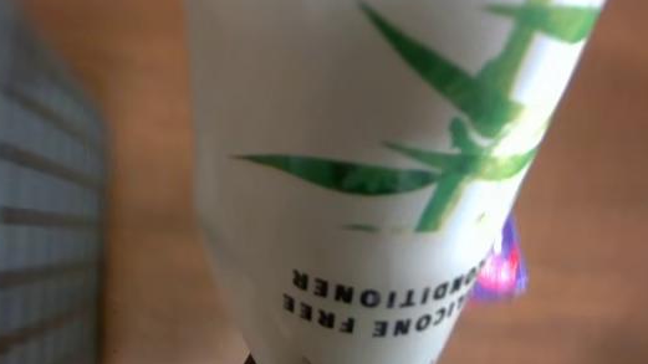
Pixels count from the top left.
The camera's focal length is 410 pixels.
What depth does the camera see the point at <580, 283> at?
=> roughly 49.9 cm
How far into the scene is the point at <544, 159>, counting from the camera?
=> roughly 51.4 cm
Depth check: is the point at <593, 218> in front of the point at <106, 144> from the camera's point of view? Yes or no?
=> no
What's the 3D distance the point at <115, 29> to the point at <501, 297>?
=> roughly 55.2 cm
